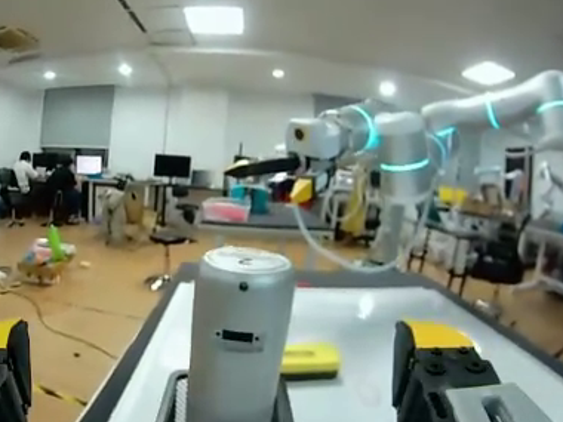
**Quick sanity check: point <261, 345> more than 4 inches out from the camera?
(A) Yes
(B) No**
A

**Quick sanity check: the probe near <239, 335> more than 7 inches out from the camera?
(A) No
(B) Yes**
A

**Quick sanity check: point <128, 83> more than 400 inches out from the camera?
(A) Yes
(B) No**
B

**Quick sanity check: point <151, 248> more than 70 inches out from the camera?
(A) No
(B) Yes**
B

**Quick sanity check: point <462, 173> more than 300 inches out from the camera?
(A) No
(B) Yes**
A

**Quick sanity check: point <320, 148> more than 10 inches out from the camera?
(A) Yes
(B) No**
A

